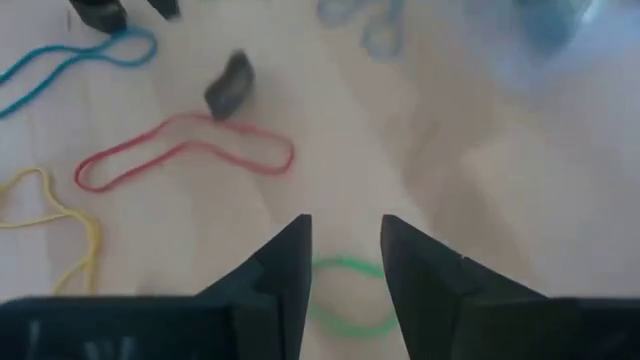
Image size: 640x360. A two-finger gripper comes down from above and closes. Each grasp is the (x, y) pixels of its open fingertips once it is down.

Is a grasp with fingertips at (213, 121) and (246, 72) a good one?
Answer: No

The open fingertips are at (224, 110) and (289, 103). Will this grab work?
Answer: No

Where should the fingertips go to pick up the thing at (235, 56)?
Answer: [[200, 125], [255, 53]]

